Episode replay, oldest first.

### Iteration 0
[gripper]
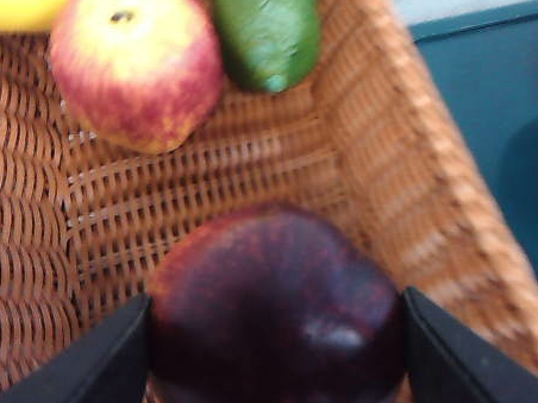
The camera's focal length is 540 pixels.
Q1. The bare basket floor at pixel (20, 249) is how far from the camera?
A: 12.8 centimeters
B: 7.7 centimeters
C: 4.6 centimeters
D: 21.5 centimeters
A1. D

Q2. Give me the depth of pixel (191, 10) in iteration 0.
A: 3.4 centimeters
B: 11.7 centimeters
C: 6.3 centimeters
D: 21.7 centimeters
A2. D


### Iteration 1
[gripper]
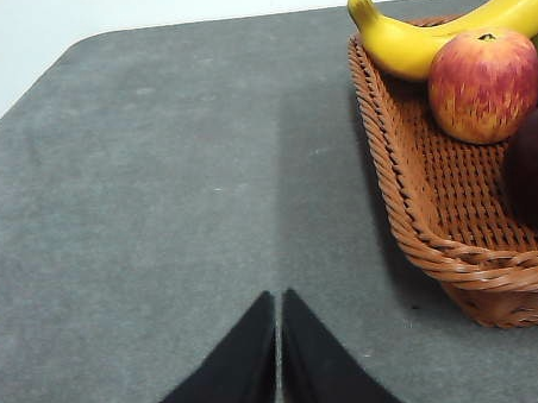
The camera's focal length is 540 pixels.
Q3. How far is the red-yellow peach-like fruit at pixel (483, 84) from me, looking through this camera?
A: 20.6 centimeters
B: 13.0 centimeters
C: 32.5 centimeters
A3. C

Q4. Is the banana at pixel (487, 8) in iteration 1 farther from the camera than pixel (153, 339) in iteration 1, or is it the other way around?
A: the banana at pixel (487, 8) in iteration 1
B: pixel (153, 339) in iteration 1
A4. A

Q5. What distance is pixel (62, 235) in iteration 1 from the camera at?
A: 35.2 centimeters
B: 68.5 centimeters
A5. A

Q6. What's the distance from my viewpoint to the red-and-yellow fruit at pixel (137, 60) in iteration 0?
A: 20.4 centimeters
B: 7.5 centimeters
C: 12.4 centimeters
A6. A

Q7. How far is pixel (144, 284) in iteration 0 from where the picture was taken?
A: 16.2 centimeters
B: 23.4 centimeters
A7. B

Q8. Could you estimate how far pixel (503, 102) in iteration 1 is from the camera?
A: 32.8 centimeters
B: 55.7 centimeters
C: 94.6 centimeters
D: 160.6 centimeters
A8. A

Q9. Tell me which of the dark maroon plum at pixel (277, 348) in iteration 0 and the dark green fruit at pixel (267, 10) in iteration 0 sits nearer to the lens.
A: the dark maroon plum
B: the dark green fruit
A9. A

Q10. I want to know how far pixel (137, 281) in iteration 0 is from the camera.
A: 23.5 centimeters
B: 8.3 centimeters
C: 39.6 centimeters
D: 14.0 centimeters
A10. A

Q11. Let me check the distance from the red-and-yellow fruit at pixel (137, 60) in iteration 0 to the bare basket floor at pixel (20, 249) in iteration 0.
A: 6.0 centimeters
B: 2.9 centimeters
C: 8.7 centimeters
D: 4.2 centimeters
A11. C

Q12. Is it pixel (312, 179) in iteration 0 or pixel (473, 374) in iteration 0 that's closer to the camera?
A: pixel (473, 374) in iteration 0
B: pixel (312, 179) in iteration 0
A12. A

